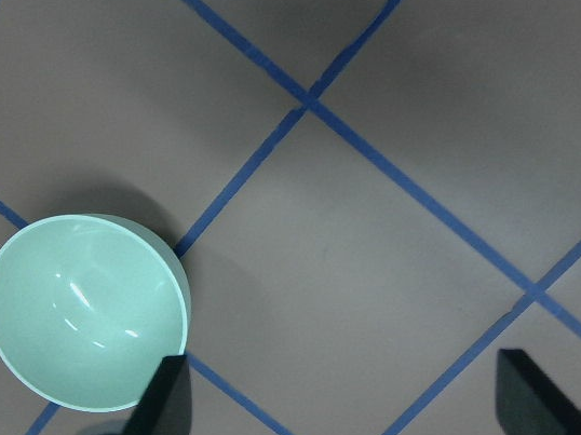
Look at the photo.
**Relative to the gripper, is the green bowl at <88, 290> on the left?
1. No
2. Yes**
2

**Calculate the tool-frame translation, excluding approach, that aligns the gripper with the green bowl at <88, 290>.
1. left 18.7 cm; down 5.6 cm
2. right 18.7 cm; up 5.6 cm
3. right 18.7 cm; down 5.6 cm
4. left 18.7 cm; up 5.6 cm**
1

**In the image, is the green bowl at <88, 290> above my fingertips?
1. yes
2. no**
1

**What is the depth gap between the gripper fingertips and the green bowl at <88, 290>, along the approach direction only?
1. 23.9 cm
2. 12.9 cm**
1

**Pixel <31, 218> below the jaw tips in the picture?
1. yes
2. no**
2

